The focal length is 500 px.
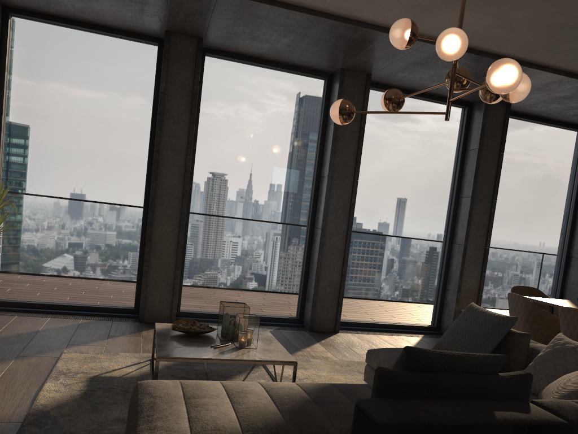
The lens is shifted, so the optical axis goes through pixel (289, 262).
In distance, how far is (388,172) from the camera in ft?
20.3

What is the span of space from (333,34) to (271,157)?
158 cm

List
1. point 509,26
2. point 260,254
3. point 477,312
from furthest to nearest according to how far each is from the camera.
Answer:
point 260,254 → point 509,26 → point 477,312

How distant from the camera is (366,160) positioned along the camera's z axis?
6.09m

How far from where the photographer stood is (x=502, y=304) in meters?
6.87

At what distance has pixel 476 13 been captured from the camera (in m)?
3.97

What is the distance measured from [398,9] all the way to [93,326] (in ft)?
13.1

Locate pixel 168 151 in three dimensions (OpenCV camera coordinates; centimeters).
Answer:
(-126, -116, 520)

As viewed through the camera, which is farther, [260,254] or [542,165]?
[542,165]

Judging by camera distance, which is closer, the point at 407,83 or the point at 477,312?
the point at 477,312

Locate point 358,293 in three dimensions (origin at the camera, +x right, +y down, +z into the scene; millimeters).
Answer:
(869, 380, 6265)

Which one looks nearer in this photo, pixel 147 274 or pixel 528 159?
pixel 147 274

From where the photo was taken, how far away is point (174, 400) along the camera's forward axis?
2320 millimetres

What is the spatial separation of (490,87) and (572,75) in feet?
9.82

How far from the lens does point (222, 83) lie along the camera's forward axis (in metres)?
5.53

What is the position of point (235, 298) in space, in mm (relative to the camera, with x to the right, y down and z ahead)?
(-625, 414, 5843)

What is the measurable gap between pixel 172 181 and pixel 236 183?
78cm

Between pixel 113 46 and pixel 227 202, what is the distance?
1.99 metres

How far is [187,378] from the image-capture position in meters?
3.66

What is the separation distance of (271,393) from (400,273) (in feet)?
13.7

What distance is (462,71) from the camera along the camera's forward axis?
3.81m

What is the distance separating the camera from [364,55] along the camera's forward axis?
200 inches

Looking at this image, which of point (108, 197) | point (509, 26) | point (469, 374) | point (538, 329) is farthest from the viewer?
point (108, 197)
